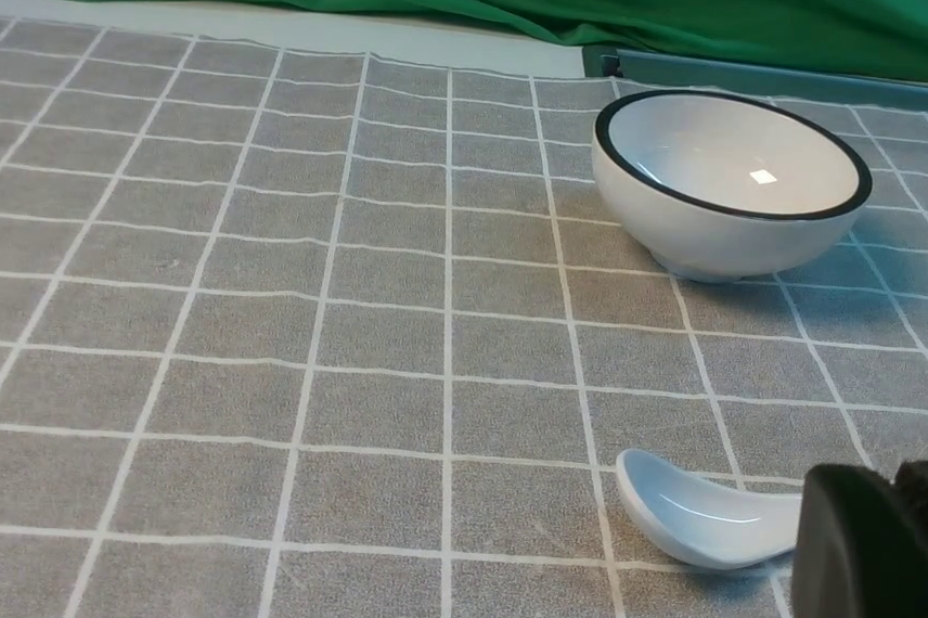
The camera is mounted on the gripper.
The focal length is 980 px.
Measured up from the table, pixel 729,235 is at 4.2 cm.
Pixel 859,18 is 3.4 cm above the table.
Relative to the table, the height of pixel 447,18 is 0.0 cm.
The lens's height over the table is 22.4 cm.
